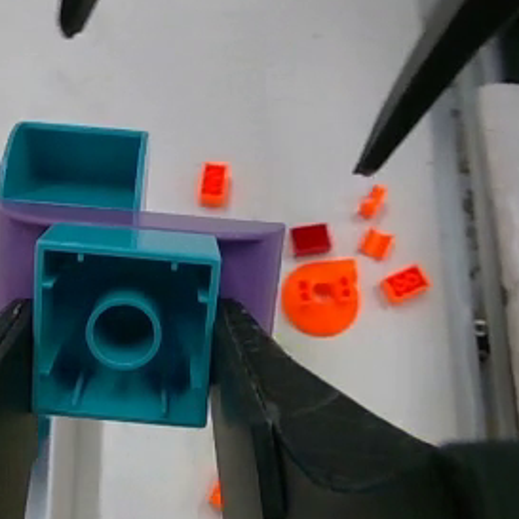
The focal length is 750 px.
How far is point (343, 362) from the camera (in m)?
0.437
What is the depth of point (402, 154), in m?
0.488
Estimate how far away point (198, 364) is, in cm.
13.0
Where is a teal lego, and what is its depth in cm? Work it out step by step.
Position in the image: (126, 297)
Edges: (34, 317), (211, 331)
Span in pixels = sqrt((211 - 34)**2 + (331 - 317)**2) = 178 px
Physical span ~ 3.1 cm
Distance = focal length * physical span / span in pixels = 750 * 3.1 / 178 = 13.1 cm
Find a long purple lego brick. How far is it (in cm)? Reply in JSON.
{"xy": [251, 246], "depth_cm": 15.1}
